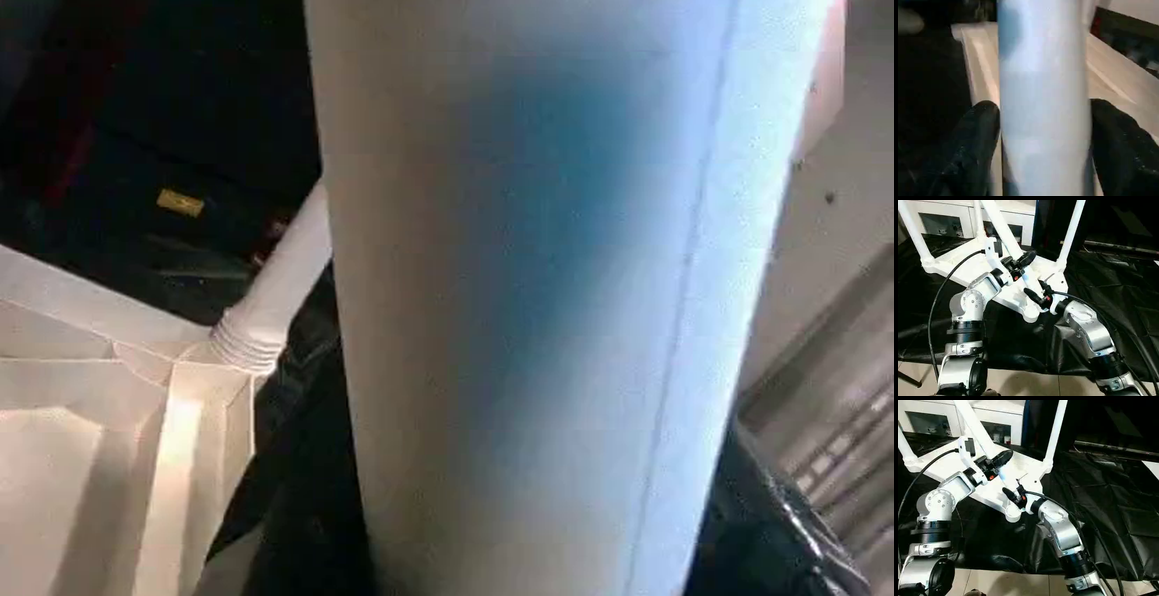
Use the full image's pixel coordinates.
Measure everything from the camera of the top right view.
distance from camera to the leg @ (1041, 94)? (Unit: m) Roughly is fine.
approx. 0.08 meters

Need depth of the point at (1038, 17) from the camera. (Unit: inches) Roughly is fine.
approx. 3 inches

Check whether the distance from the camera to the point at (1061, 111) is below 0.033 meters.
no

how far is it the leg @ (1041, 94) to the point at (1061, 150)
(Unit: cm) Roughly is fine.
approx. 2 centimeters

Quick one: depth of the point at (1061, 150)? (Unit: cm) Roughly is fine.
approx. 8 centimeters

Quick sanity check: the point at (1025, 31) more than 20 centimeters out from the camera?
no

